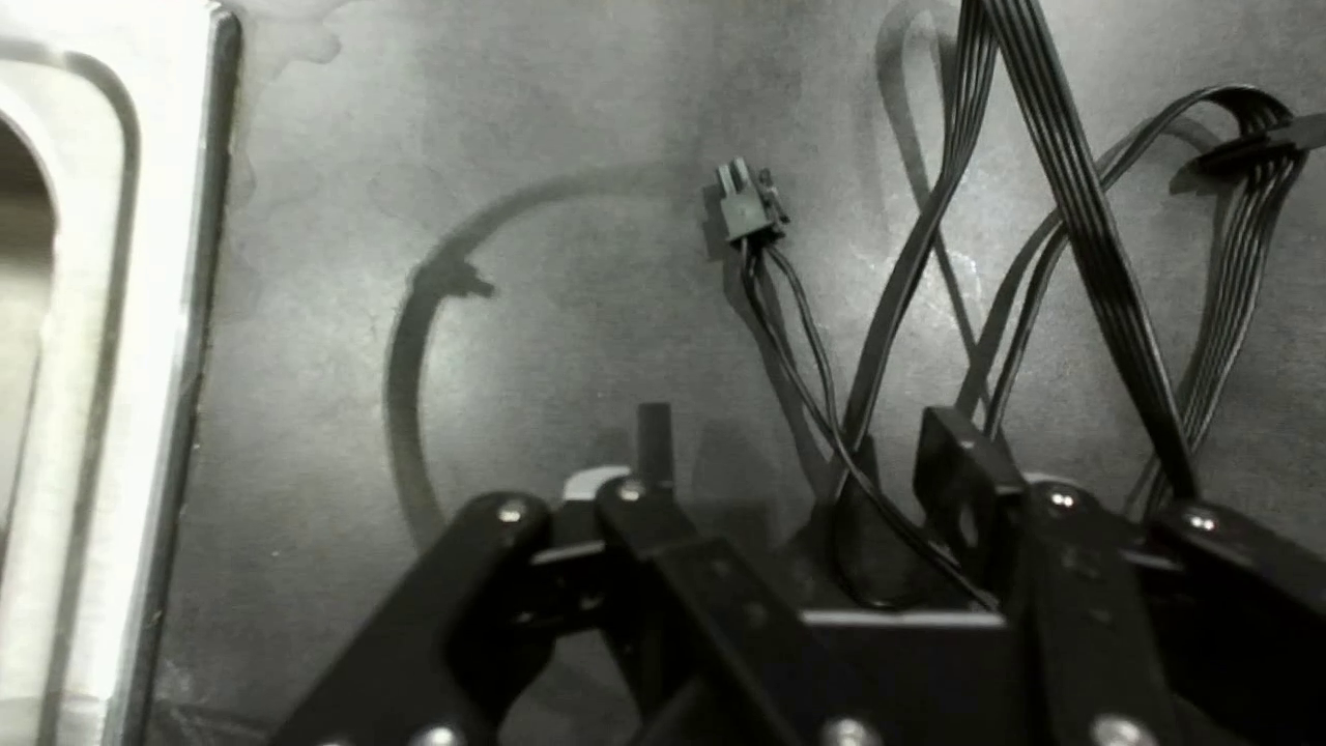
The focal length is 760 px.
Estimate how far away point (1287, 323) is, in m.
0.20
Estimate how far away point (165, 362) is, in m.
0.20
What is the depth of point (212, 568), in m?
0.21
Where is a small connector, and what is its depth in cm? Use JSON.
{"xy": [752, 208], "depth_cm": 20.0}
